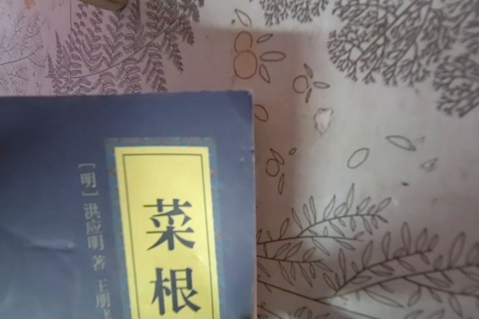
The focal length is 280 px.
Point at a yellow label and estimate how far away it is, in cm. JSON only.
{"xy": [162, 175], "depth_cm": 8.3}
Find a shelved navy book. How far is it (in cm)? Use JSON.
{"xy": [53, 248], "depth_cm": 8.2}
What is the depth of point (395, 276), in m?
0.084
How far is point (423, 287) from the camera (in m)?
0.080
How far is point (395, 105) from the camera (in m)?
0.080
